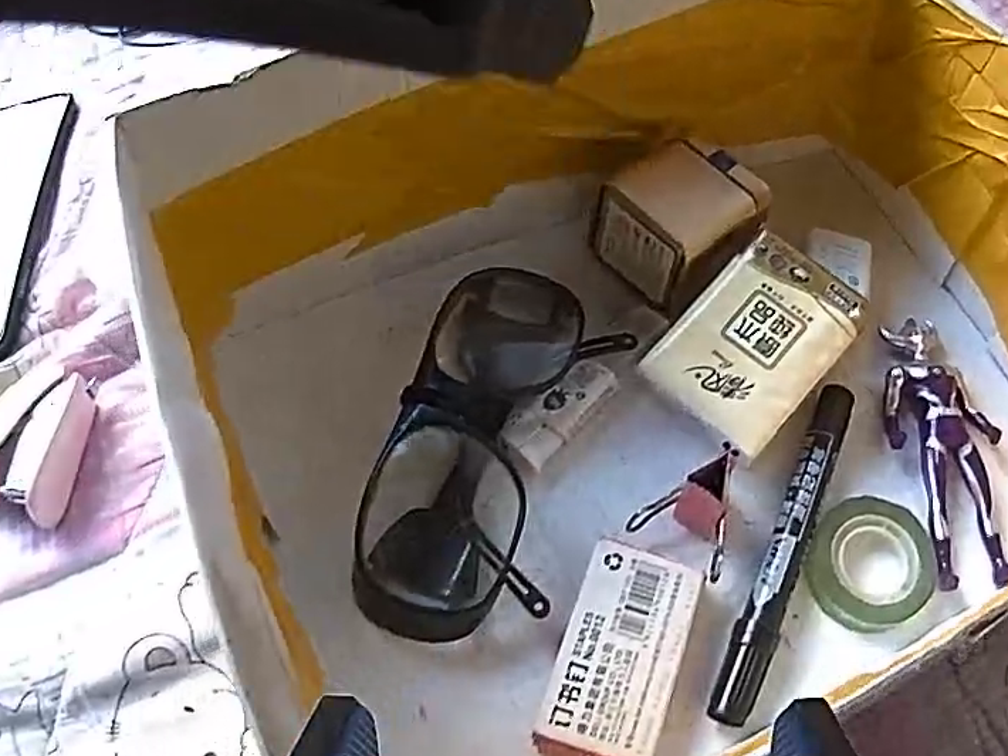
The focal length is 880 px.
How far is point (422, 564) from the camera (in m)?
0.28
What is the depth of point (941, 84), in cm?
30.4
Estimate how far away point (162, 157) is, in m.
0.23
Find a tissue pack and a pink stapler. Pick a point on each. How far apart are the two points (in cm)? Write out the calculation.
Tissue pack: pixel (748, 343), depth ≈ 29.7 cm
Pink stapler: pixel (26, 435), depth ≈ 27.8 cm
Gap across the image ≈ 26.5 cm
Depth gap = 29.7 − 27.8 = 1.9 cm
Total distance = √(gap across the image² + depth gap²) = √(26.5² + 1.9²) = 26.6 cm
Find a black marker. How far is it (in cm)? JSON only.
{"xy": [787, 550], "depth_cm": 28.7}
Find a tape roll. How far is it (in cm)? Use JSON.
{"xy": [872, 559], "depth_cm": 29.8}
